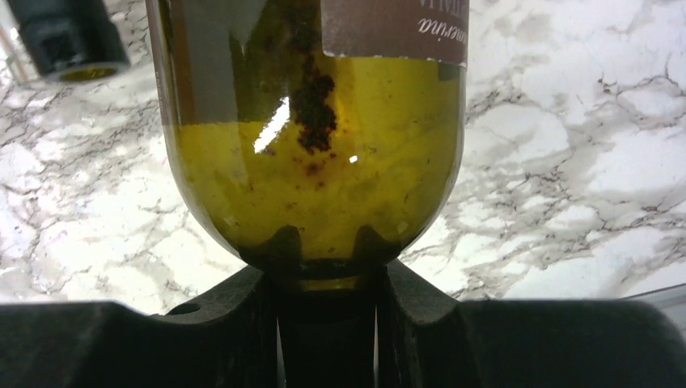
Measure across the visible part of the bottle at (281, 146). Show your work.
Physical size ~ 7.8 cm
Edges: (167, 146), (462, 146)
Apparent size = 462 - 167 = 295 px
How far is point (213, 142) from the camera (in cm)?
7.9
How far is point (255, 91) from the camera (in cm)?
7.3
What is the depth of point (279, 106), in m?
0.07
